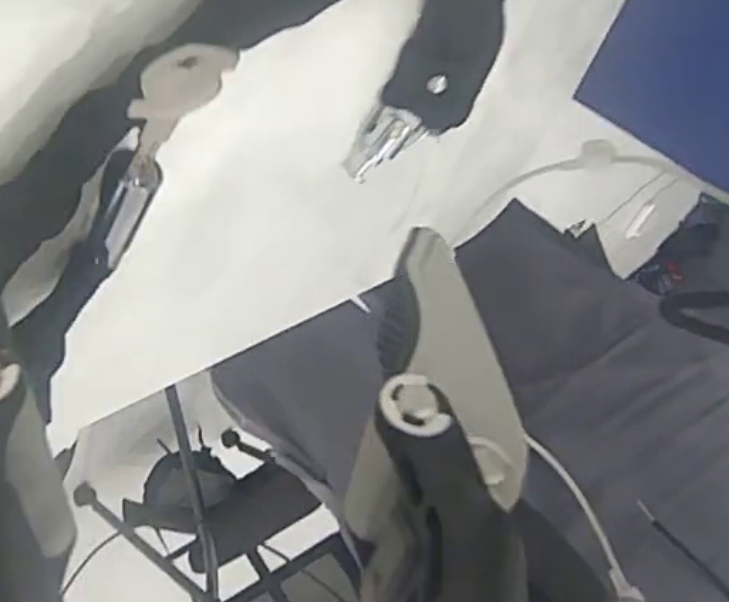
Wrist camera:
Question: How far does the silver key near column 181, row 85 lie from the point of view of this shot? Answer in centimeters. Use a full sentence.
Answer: The depth of the silver key near column 181, row 85 is 17.9 cm.

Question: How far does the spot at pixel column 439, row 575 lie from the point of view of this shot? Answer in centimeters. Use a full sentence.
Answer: The depth of the spot at pixel column 439, row 575 is 7.6 cm.

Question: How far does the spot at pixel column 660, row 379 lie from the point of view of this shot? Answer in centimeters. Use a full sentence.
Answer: The depth of the spot at pixel column 660, row 379 is 67.4 cm.

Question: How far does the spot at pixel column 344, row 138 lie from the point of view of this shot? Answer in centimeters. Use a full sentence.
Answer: The depth of the spot at pixel column 344, row 138 is 30.4 cm.

